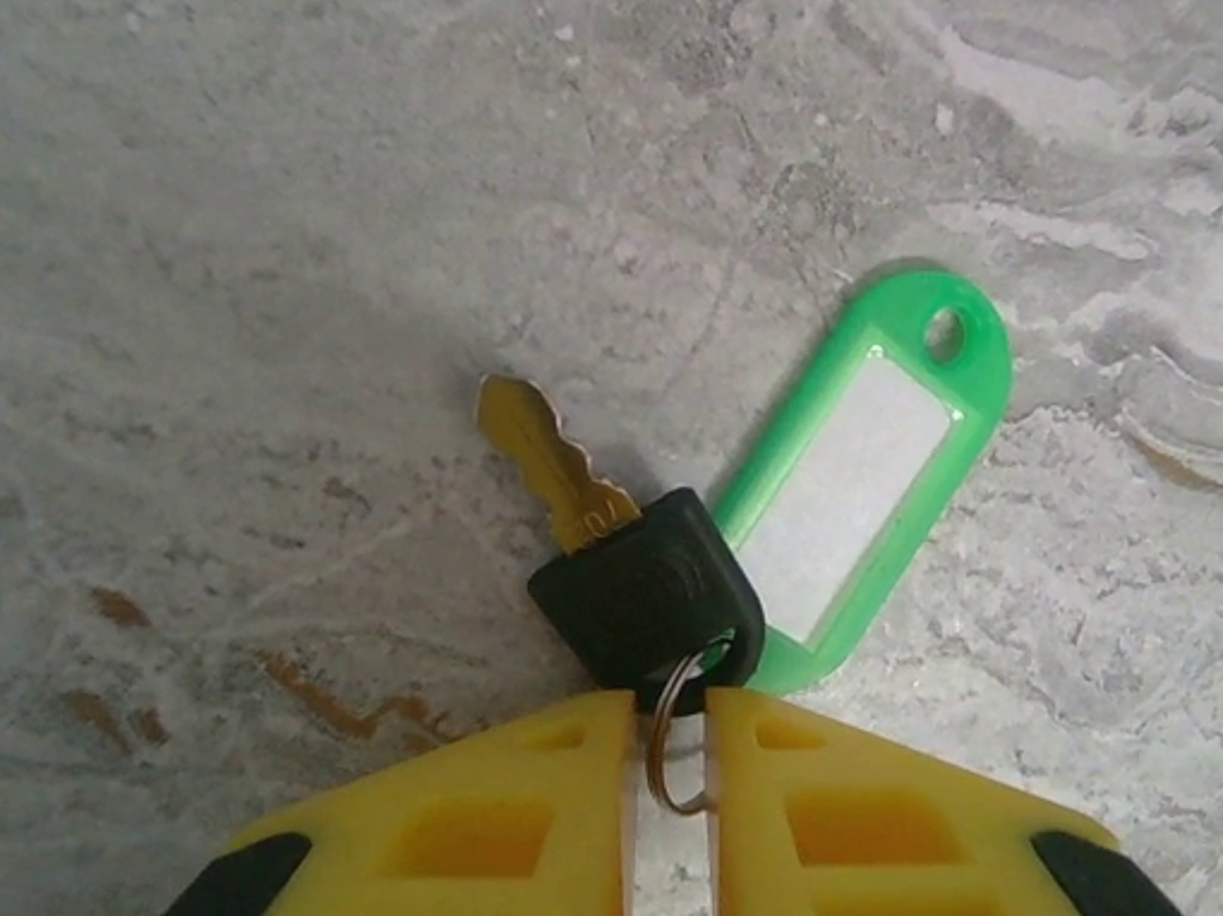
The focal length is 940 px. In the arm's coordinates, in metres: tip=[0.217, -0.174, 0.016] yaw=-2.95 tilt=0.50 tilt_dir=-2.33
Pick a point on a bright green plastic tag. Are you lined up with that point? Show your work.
Bright green plastic tag: pixel (838, 497)
Where the gripper would land: (664, 740)
Error right in the picture ~ 0.021 m
Error up in the picture ~ 0.022 m
Picture right, in the arm's axes = (cos(yaw), sin(yaw)) = (cos(-2.95), sin(-2.95)) = (-0.982, -0.190)
Picture up, in the arm's axes = (-sin(yaw), cos(yaw)) = (0.190, -0.982)
Move = error right * picture right + error up * picture up = 0.021 * (-0.982, -0.190) + 0.022 * (0.190, -0.982) = (-0.016, -0.026) m
Goal = tip + move = (0.217, -0.174) + (-0.016, -0.026) = (0.201, -0.200) m
Distance to move = sqrt((-0.016)**2 + (-0.026)**2) = 0.031 m
Lined up (within 0.02 m)? 0.031 >= 0.02, so no
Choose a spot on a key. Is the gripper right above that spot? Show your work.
Key: pixel (646, 591)
Where the gripper would land: (664, 740)
Error right in the picture ~ -0.003 m
Error up in the picture ~ 0.017 m
Picture right, in the arm's axes = (cos(yaw), sin(yaw)) = (cos(-2.95), sin(-2.95)) = (-0.982, -0.190)
Picture up, in the arm's axes = (-sin(yaw), cos(yaw)) = (0.190, -0.982)
Move = error right * picture right + error up * picture up = -0.003 * (-0.982, -0.190) + 0.017 * (0.190, -0.982) = (0.006, -0.016) m
Goal = tip + move = (0.217, -0.174) + (0.006, -0.016) = (0.223, -0.190) m
Distance to move = sqrt(0.006**2 + (-0.016)**2) = 0.017 m
Lined up (within 0.02 m)? 0.017 < 0.02, so yes
